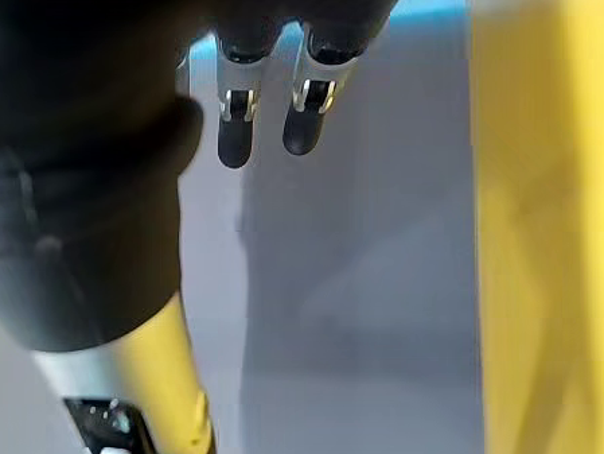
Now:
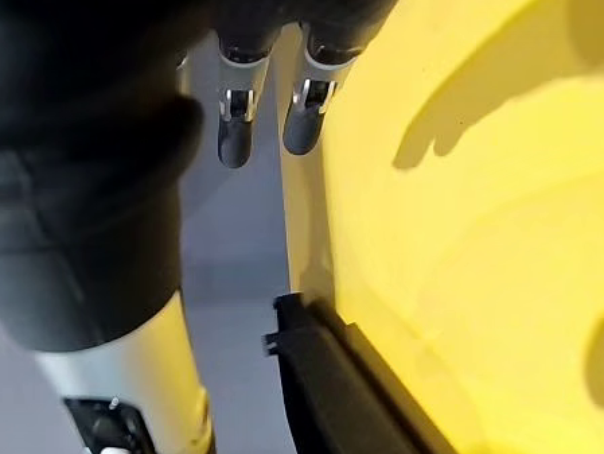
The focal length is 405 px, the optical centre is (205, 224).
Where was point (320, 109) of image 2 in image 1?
on the gripper
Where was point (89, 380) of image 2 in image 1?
on the gripper
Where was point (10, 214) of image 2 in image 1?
on the gripper
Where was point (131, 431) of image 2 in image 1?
on the gripper
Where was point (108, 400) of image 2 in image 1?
on the gripper
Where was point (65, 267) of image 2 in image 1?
on the gripper
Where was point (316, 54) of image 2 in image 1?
on the gripper
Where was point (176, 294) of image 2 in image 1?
on the gripper
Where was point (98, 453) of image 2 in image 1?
on the gripper
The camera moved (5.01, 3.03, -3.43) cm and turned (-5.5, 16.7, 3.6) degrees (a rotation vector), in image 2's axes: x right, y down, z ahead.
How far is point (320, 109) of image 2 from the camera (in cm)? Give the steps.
Same point in image 1: it moves with the camera, so can't triangulate
Depth by eye ~ 15.6 cm
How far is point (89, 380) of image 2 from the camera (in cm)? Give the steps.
Same point in image 1: it moves with the camera, so can't triangulate
Depth by eye ~ 9.5 cm
